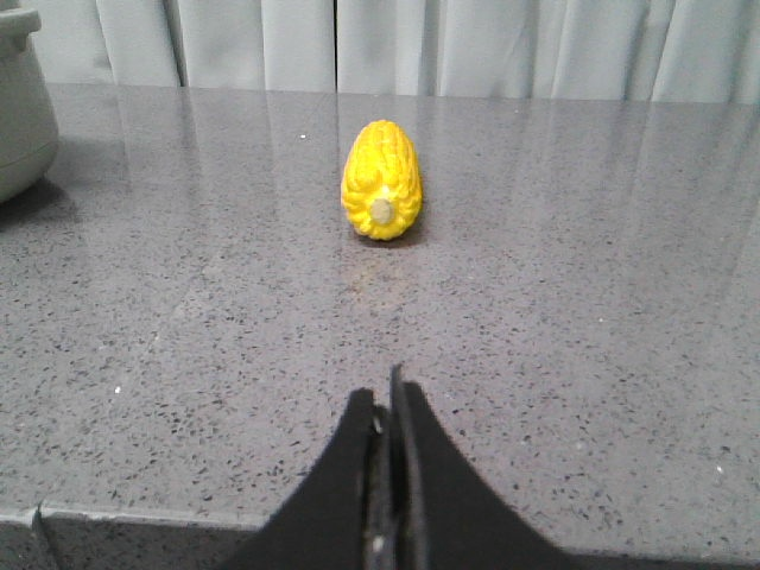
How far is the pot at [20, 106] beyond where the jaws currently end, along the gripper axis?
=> 27.7 cm
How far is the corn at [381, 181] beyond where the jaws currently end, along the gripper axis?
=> 23.6 cm
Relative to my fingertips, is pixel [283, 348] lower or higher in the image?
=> higher
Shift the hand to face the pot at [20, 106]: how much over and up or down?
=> left by 22.5 cm / up by 3.8 cm
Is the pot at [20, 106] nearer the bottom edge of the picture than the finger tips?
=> no
